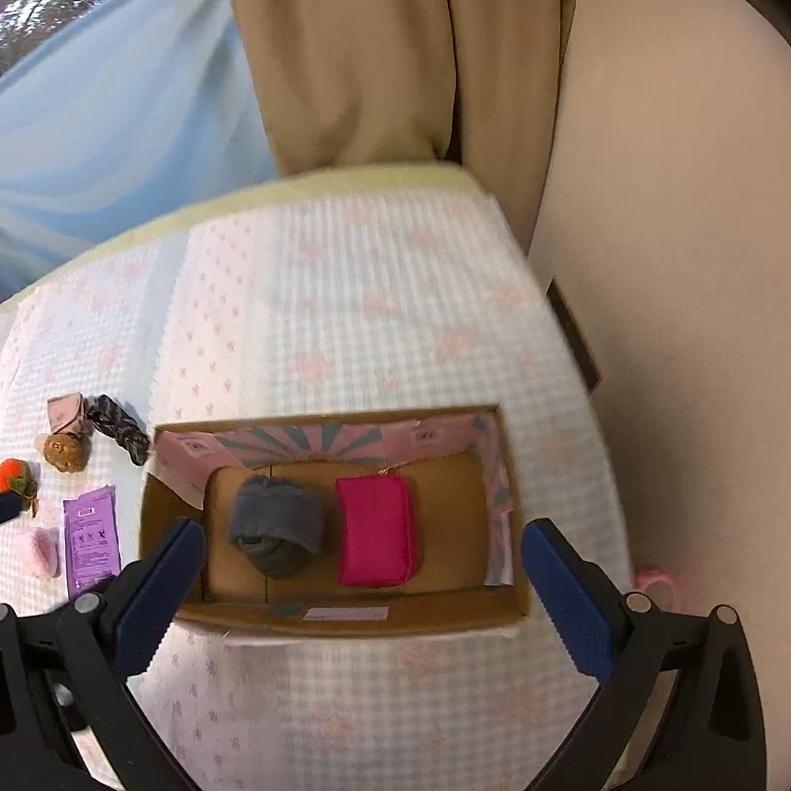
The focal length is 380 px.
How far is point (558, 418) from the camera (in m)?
0.368
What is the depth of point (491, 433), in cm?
29.9
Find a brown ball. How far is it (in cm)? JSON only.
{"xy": [66, 452], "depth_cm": 40.3}
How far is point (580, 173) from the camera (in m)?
0.471
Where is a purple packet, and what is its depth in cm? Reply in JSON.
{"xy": [90, 539], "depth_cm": 38.2}
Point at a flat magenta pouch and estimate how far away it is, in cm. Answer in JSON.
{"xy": [375, 530], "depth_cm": 31.5}
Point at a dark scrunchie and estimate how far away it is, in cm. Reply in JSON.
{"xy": [120, 426], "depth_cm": 41.1}
